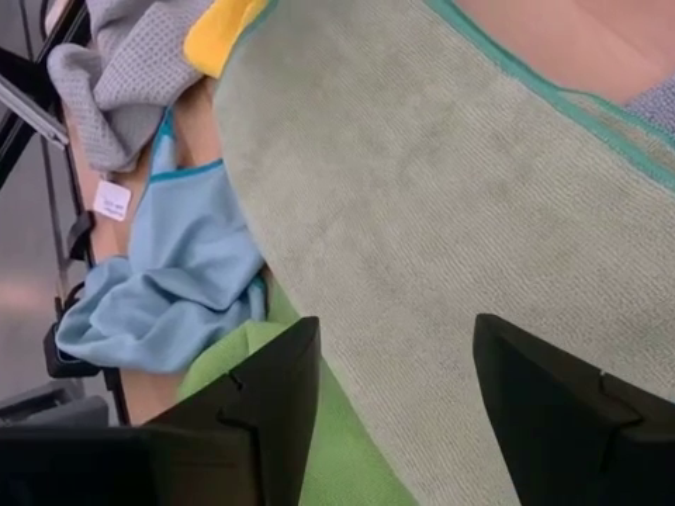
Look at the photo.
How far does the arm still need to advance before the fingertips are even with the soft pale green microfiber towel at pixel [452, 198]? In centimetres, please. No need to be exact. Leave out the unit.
13
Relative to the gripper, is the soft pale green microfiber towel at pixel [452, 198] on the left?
No.
